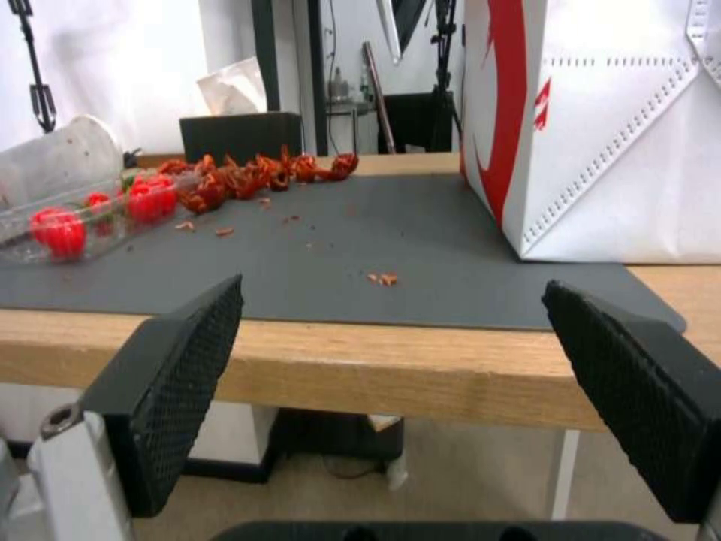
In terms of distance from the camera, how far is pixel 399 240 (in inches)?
11.80

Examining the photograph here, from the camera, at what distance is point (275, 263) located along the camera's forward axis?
278 millimetres

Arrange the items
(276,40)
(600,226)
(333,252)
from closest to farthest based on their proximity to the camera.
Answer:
(600,226) < (333,252) < (276,40)

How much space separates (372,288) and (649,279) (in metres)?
0.168

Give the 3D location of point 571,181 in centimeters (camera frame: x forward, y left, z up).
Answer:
(22.8, -13.3, 4.2)

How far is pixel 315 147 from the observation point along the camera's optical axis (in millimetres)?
1442

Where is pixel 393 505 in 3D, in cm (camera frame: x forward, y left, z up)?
(105.6, -9.6, -51.3)

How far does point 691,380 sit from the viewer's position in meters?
0.072

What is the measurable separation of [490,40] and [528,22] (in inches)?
2.48

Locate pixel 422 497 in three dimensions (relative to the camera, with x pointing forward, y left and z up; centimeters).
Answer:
(107.0, -18.1, -50.1)

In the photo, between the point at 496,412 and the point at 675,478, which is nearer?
the point at 675,478

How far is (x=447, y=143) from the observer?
2.167 meters

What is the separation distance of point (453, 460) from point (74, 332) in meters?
1.151

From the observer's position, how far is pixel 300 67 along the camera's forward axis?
1222mm

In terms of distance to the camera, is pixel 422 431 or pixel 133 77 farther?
pixel 422 431

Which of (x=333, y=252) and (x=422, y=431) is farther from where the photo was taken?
(x=422, y=431)

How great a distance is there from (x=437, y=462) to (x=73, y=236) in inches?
43.46

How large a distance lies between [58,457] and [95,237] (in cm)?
31.1

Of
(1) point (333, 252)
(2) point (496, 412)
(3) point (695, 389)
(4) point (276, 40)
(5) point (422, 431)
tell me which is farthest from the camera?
(5) point (422, 431)

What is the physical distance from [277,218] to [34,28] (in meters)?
0.937

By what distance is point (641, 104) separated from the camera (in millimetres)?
216

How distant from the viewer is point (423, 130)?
2.644 meters

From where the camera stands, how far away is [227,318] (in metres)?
0.109
